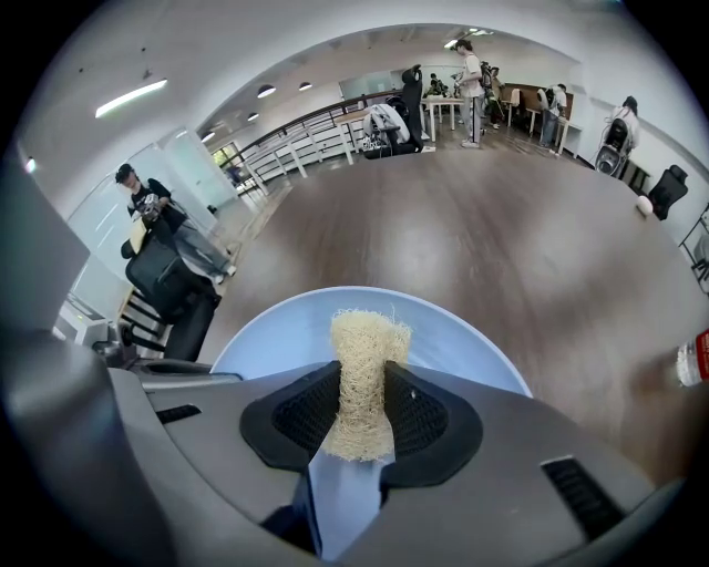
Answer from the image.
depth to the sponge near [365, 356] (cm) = 9.7
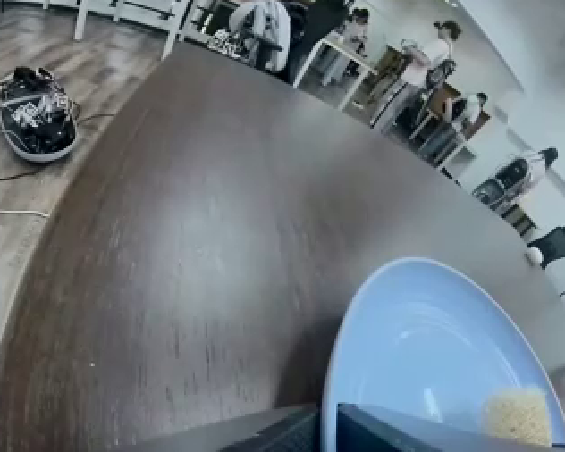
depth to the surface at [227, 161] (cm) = 21.0
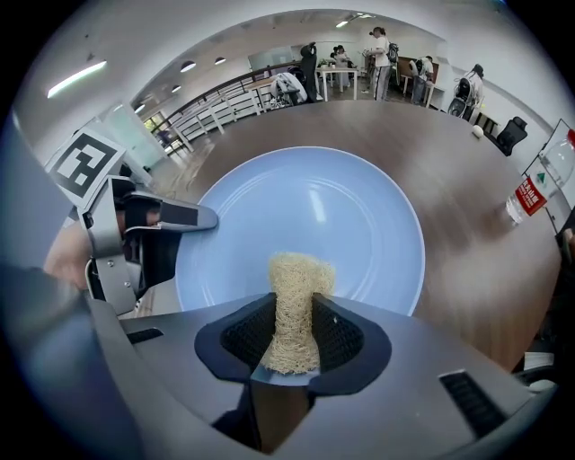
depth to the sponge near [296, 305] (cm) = 9.8
